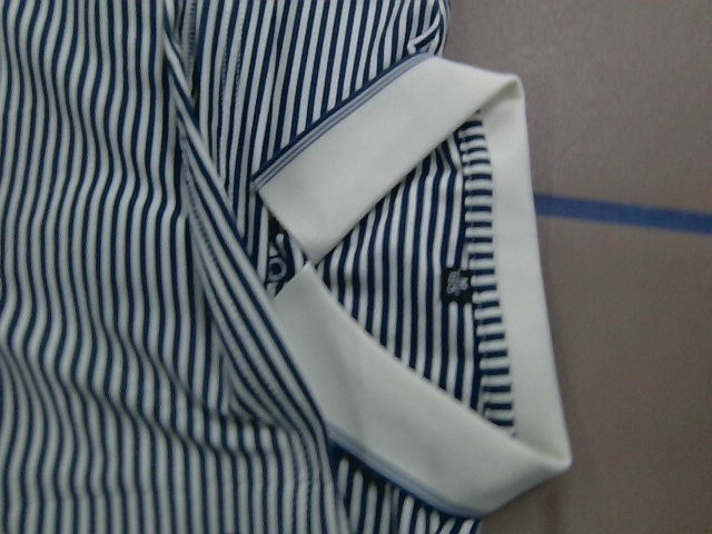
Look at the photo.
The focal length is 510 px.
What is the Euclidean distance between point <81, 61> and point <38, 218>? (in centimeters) 7 centimeters
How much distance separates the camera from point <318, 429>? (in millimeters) 200 millimeters
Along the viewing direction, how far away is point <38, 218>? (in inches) 8 inches
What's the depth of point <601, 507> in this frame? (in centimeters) 20 centimeters
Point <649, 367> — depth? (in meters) 0.21 meters
